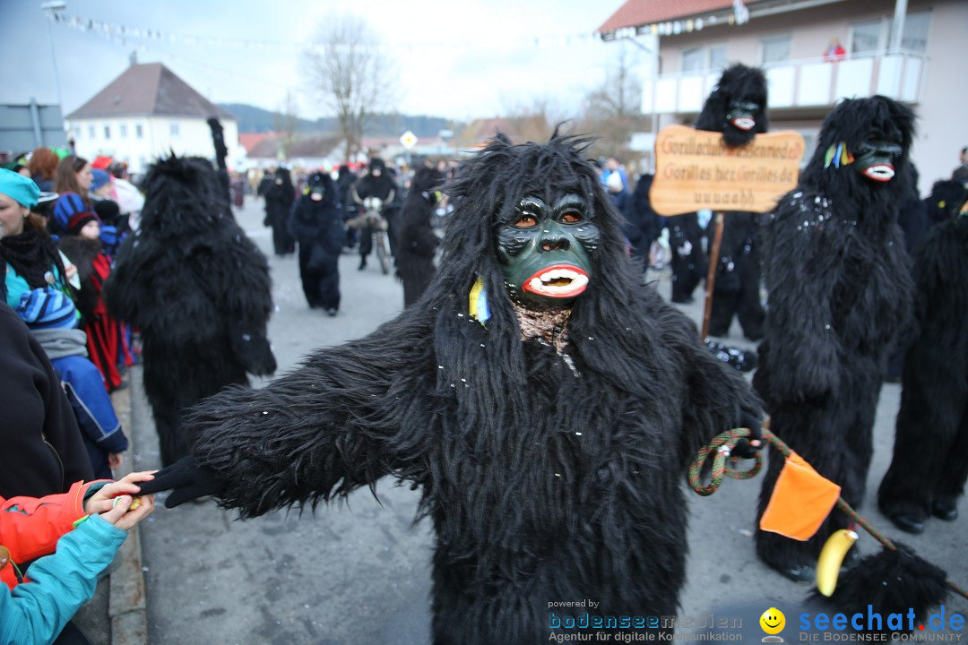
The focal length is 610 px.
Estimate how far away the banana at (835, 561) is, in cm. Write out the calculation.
Edges: (848, 529), (819, 592)
True span ≈ 28.9 cm
Span in the image = √((848 - 819)² + (592 - 529)²) = 69 px
Depth = focal length × true span / span in the image = 610 × 28.9 / 69 = 255.5 cm
